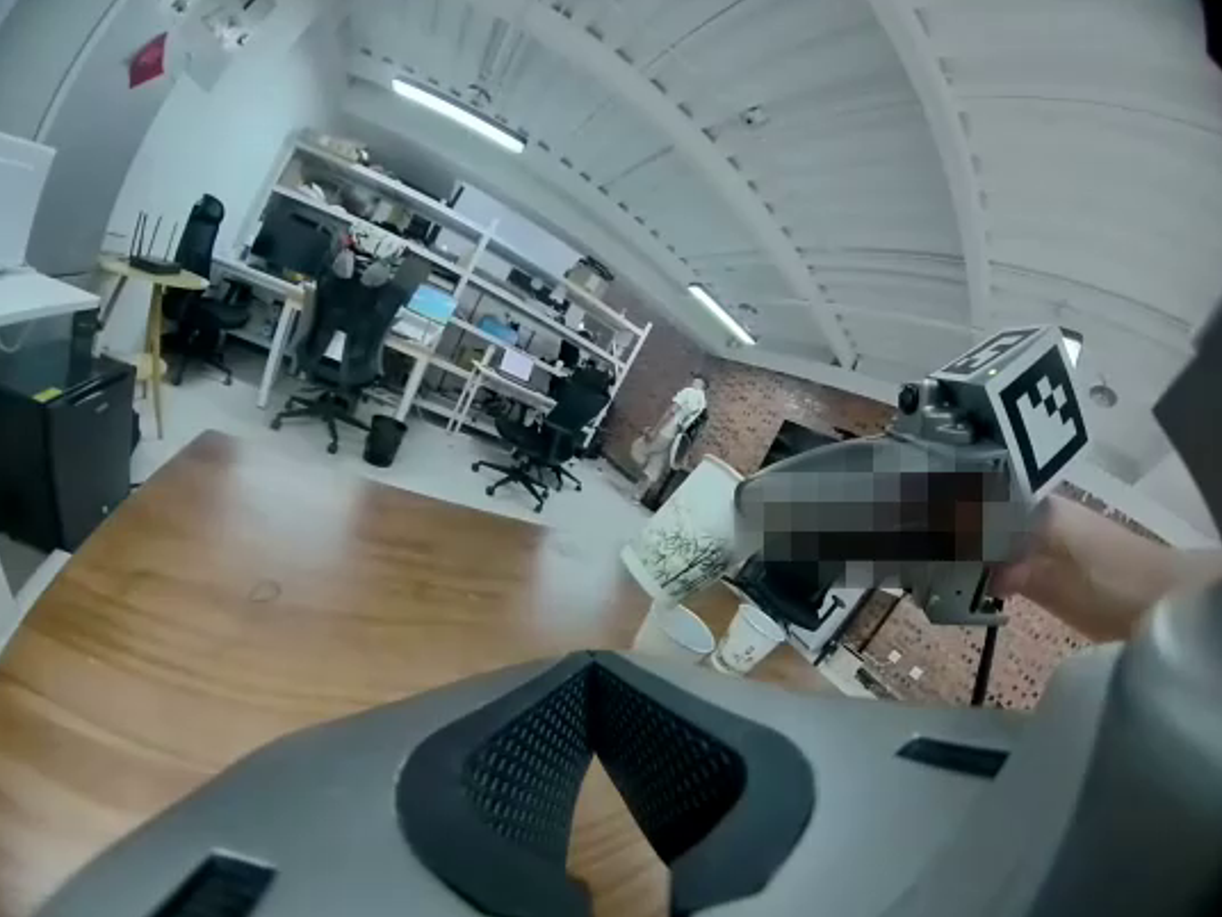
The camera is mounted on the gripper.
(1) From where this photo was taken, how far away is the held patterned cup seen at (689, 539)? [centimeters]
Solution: 19.3 centimeters.
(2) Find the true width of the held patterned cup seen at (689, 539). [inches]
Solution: I'd put it at 2.2 inches.
